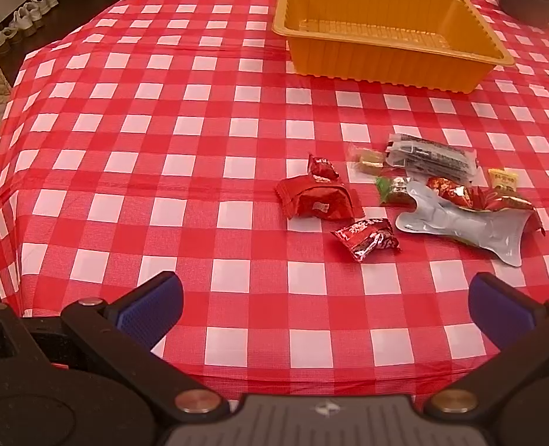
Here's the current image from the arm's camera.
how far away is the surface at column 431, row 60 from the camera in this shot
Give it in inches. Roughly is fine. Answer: 17 in
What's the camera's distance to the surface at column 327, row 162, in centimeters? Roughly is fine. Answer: 36 cm
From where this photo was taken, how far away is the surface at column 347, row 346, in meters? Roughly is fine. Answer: 0.28 m
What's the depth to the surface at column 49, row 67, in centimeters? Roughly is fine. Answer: 48 cm
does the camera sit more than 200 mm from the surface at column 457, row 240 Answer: yes
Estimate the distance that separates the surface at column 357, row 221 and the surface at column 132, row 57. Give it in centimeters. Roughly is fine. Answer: 34 cm
